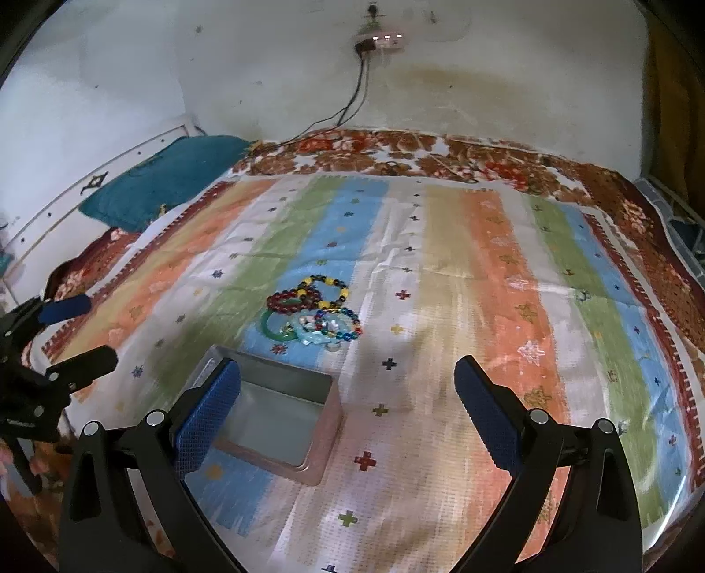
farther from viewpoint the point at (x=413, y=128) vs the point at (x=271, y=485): the point at (x=413, y=128)
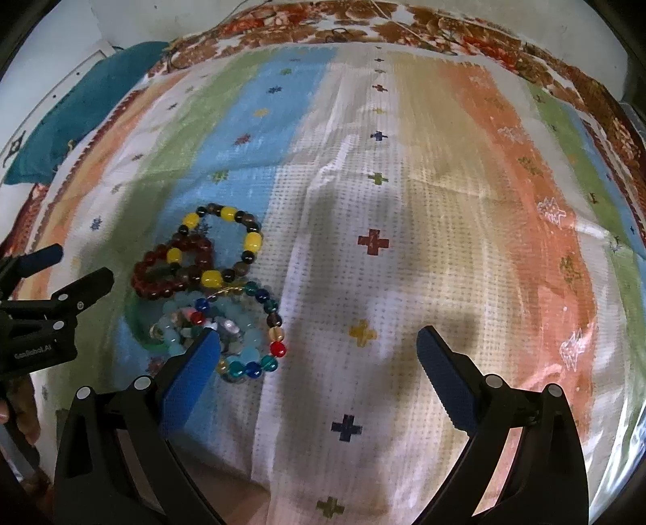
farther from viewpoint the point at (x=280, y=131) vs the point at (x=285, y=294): the point at (x=280, y=131)
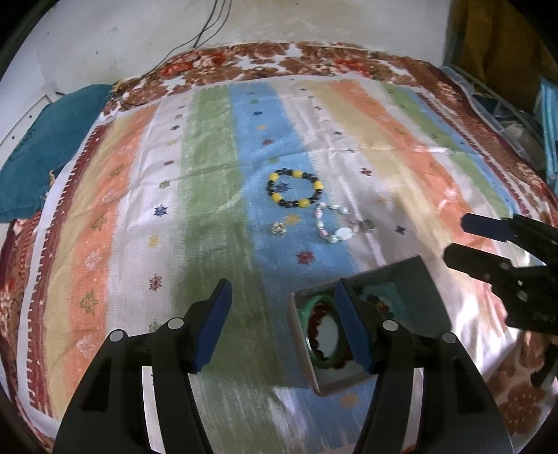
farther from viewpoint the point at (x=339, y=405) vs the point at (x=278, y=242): the point at (x=278, y=242)
